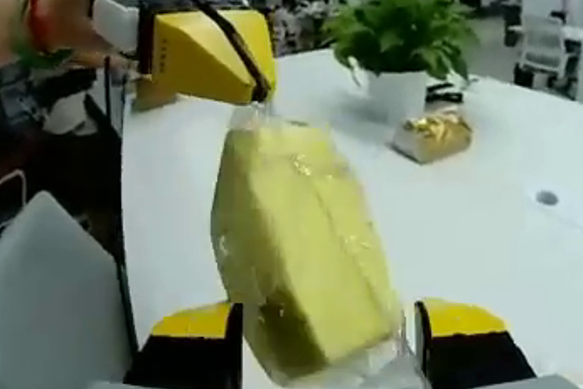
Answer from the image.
Which piece, right or left, would the small gold foil packet near column 432, row 137 land in if the picture were sliced top to bottom at a point between the yellow silicone block near column 300, row 260 and the small gold foil packet near column 432, row 137? -> right
Nudge the yellow silicone block near column 300, row 260 a little rightward in the picture: are the potted plant and the yellow silicone block near column 300, row 260 then further apart or closer together? -> closer together
If a sonar at the camera pinged, whose echo would come back last, the small gold foil packet near column 432, row 137 or the yellow silicone block near column 300, row 260? -> the small gold foil packet
A robot ignoring depth compares the image sizes of the potted plant and the yellow silicone block near column 300, row 260. Would it overestimate or underestimate the true size of the potted plant relative to the yellow silicone block near column 300, row 260? -> underestimate
